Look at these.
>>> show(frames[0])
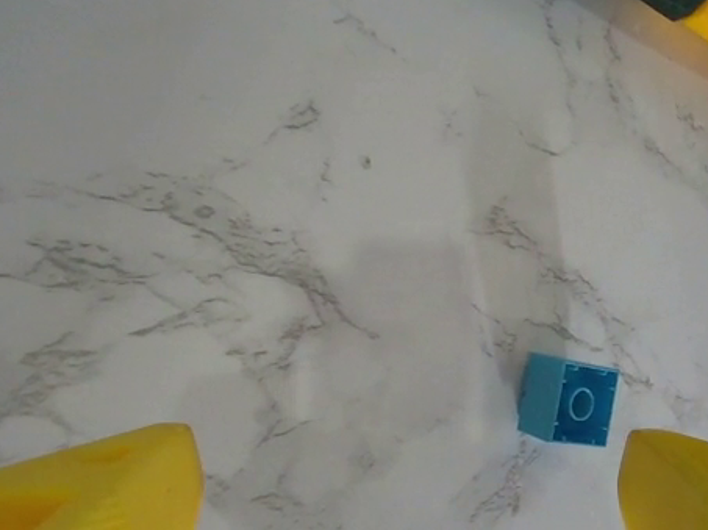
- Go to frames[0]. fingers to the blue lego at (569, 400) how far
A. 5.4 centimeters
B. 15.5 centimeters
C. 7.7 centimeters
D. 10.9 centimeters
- B.
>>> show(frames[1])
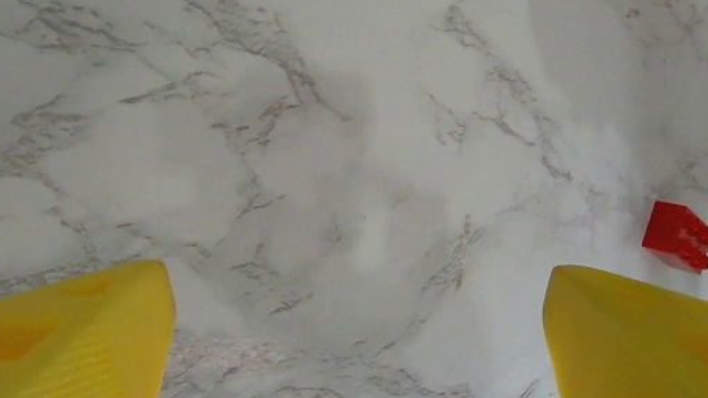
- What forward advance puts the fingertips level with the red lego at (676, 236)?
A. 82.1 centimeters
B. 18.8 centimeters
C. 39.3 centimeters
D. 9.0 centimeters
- B.
